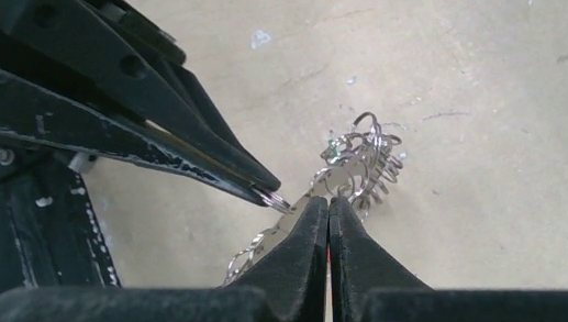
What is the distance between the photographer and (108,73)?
0.176 metres

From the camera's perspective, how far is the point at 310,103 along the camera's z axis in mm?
368

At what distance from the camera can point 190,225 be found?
36.8cm

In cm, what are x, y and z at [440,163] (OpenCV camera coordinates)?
(11.2, 0.2, 33.2)

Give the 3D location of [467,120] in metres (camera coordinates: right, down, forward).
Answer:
(0.133, -0.030, 0.334)

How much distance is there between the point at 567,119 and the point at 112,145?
295 mm

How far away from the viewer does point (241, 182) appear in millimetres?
206

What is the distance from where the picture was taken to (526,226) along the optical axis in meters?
0.307

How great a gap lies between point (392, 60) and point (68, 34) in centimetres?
25.1

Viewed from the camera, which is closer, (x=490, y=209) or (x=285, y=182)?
(x=490, y=209)

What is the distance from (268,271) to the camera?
0.288 ft

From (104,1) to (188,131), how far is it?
67 millimetres

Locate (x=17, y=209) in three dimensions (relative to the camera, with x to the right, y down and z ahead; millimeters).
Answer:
(-211, 38, 402)

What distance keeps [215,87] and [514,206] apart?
243 millimetres

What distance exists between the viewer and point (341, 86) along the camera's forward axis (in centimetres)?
36.5

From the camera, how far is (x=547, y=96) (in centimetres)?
32.4

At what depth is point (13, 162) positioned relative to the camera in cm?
40.7

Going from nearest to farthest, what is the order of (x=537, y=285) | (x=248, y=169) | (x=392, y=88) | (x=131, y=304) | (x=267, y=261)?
(x=131, y=304) → (x=267, y=261) → (x=248, y=169) → (x=537, y=285) → (x=392, y=88)

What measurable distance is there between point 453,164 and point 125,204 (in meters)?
0.251

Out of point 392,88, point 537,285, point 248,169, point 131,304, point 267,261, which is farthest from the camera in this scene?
point 392,88

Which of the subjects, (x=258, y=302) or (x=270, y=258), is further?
(x=270, y=258)

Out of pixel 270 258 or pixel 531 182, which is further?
pixel 531 182

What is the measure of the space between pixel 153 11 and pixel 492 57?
285mm
